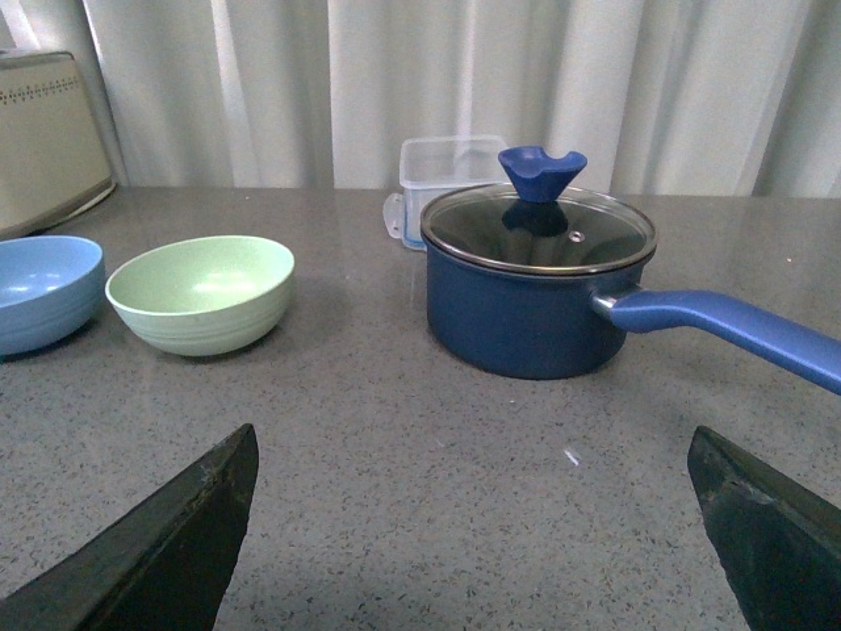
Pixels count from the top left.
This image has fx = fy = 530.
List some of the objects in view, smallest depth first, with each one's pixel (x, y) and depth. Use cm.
- blue pot with lid: [535, 276]; 31.1 cm
- light green bowl: [210, 295]; 43.3 cm
- light blue bowl: [50, 285]; 44.1 cm
- beige toaster: [54, 164]; 61.4 cm
- white curtain: [741, 97]; 65.5 cm
- clear plastic container: [430, 168]; 71.6 cm

